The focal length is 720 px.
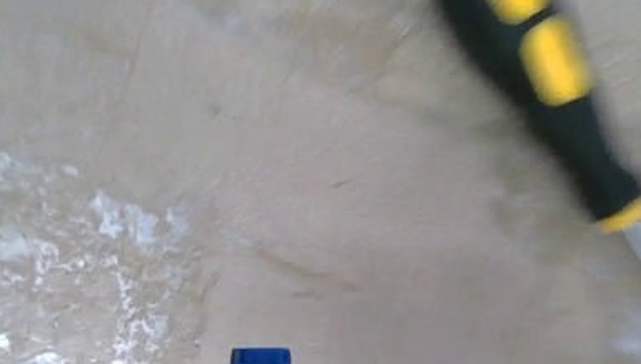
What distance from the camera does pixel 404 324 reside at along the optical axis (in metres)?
0.217

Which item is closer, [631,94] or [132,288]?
[132,288]

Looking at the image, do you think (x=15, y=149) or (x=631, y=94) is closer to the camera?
(x=15, y=149)

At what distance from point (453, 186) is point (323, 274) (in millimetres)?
49

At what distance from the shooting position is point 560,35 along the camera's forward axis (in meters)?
0.203

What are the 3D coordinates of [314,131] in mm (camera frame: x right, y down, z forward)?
(-2, -15, 220)

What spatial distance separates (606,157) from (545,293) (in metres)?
0.045

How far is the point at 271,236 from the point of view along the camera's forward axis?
0.708 feet

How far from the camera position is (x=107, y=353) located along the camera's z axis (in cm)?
20.7

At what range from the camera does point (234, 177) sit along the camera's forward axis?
21.6cm

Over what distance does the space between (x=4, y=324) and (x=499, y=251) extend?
15.1cm

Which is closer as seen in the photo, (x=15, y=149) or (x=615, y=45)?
(x=15, y=149)

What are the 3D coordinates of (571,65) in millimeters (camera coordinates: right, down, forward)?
(70, -32, 204)

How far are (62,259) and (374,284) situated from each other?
93 millimetres

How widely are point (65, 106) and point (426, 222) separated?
0.371ft

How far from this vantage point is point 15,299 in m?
0.206

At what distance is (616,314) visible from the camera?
0.735ft

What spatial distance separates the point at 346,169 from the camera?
0.722 feet

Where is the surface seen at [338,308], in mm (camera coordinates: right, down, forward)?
(5, 39, 216)

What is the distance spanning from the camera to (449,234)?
22.1 cm

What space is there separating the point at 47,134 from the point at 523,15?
13.9cm
